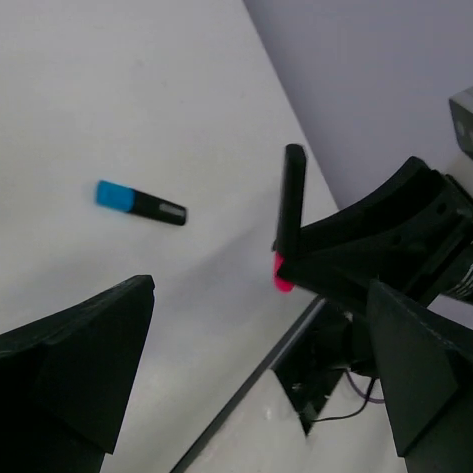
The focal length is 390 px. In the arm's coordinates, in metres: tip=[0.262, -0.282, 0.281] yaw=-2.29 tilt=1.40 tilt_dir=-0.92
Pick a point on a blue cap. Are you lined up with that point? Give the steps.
Blue cap: at (111, 195)
Spot straight below the gripper: (20, 354)
Error right in the picture ≈ 0.038 m
Error up in the picture ≈ 0.157 m
Picture right, in the arm's axes = (cos(yaw), sin(yaw)) = (cos(-2.29), sin(-2.29)) = (-0.659, -0.752)
Picture up, in the arm's axes = (-sin(yaw), cos(yaw)) = (0.752, -0.659)
Move = error right × picture right + error up × picture up = 0.038 × (-0.659, -0.752) + 0.157 × (0.752, -0.659) = (0.093, -0.132) m
New position = tip + move = (0.262, -0.282) + (0.093, -0.132) = (0.355, -0.414) m
Length of the move = √(0.093² + (-0.132)²) = 0.161 m
Lined up (within 0.02 m)? 0.161 ≥ 0.02, so no
